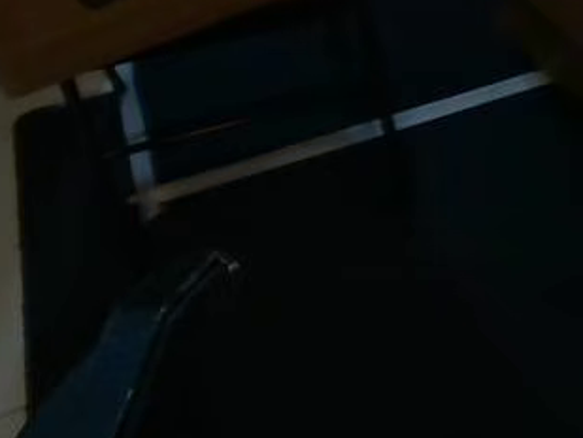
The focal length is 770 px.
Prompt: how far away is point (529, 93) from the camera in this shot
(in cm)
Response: roughly 124.7 cm

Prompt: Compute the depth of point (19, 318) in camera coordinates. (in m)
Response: roughly 1.151 m

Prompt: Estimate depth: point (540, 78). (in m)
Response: roughly 1.264 m

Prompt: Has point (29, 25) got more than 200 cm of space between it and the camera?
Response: no

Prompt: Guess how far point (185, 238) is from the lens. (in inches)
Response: roughly 46.6 in

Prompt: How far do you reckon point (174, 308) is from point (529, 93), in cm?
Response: roughly 124.7 cm

